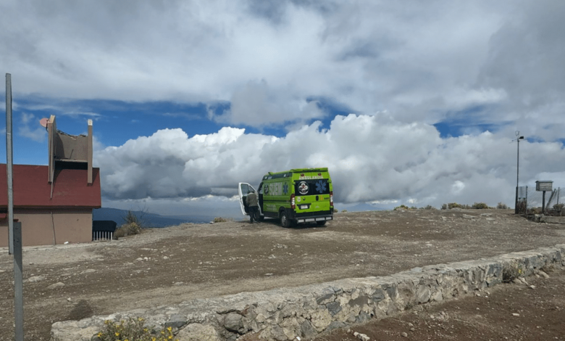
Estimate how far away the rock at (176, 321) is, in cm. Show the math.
Endpoints: (165, 323), (187, 322)
Real span ~ 26.3 cm
Span in pixels = sqrt((187 - 165)**2 + (323 - 322)**2) = 22 px
Focal length ~ 360 px
Distance = focal length * real span / span in pixels = 360 * 26.3 / 22 = 430.4 cm
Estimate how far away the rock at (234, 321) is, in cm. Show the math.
Endpoints: (223, 323), (242, 323)
Real span ~ 25.1 cm
Span in pixels = 242 - 223 = 19 px
Distance = focal length * real span / span in pixels = 360 * 25.1 / 19 = 475.6 cm
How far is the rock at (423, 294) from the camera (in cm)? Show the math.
Endpoints: (423, 285), (423, 303)
Real span ~ 33.2 cm
Span in pixels = 303 - 285 = 18 px
Distance = focal length * real span / span in pixels = 360 * 33.2 / 18 = 664.0 cm
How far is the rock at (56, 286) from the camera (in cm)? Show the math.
Endpoints: (47, 287), (64, 284)
Real span ~ 33.3 cm
Span in pixels = sqrt((64 - 47)**2 + (287 - 284)**2) = 17 px
Distance = focal length * real span / span in pixels = 360 * 33.3 / 17 = 705.2 cm
